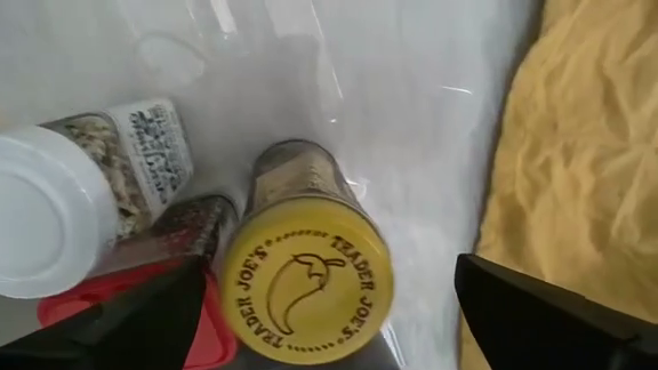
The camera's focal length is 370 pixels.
**For someone standing behind the camera and facing the same way, is the white-lidded jar located at (19, 211) to their left or right of the red lid located at (210, 337)?**
left

**If someone denied that the red lid located at (210, 337) is farther from the camera than the white-lidded jar located at (19, 211), would they be wrong or right?**
wrong

**If the camera panned left, would the red lid located at (210, 337)'s distance from the centre of the view grow?**
no

**If you slide a card upward over the picture from the bottom, which of the white-lidded jar located at (19, 211) or the red lid located at (210, 337) disappears later?**
the white-lidded jar

**If a scanner swept across the photo starting from its left edge, which would it reach first, the gold-lidded jar located at (304, 284) or the white-lidded jar located at (19, 211)?**
the white-lidded jar

**Looking from the bottom of the picture upward, is the gold-lidded jar located at (304, 284) seen later than the white-lidded jar located at (19, 211)?**
no

